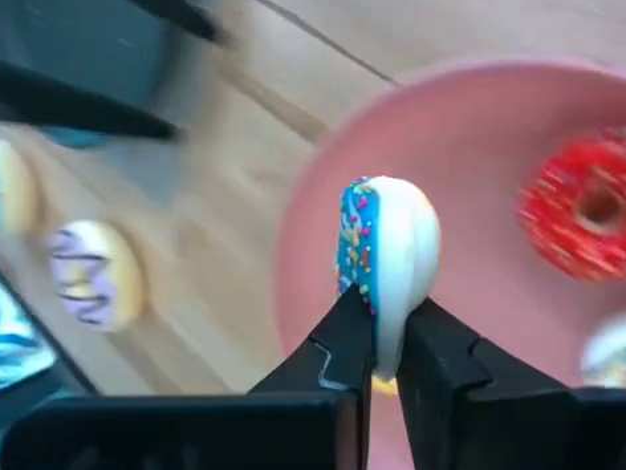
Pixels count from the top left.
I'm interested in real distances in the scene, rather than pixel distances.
Between the point at (475, 213) and the point at (215, 213), the distance is 0.156 m.
The z-distance from the camera to the point at (581, 284) is 0.156 m.
Ranking the point at (475, 213) and the point at (437, 312) by depth, the farther comes out as the point at (475, 213).
Going straight from the point at (292, 270) to the point at (437, 312) covers 0.133 m.
The distance between the camera and the point at (535, 225) comes out to 0.147 m.
The depth of the point at (215, 213) is 0.267 m.
The point at (612, 252) has a depth from the camera of 0.135 m.
